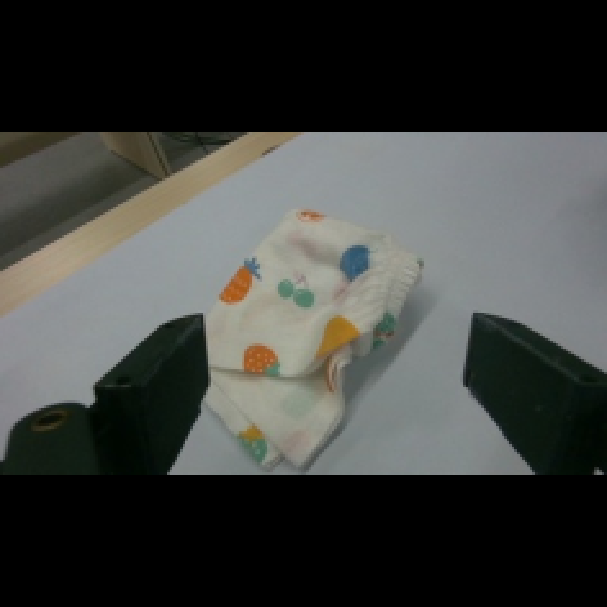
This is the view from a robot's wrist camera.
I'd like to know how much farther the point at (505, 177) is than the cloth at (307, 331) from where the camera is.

11.5 cm.

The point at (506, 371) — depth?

8.1 cm.

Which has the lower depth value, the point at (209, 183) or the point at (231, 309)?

The point at (231, 309).

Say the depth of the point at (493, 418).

8.6 cm.

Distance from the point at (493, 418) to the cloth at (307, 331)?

16.0 cm.

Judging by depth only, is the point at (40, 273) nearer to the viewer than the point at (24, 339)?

Nope.

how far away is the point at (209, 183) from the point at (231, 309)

24.9 cm.

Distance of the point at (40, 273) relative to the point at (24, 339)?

11.0 cm.

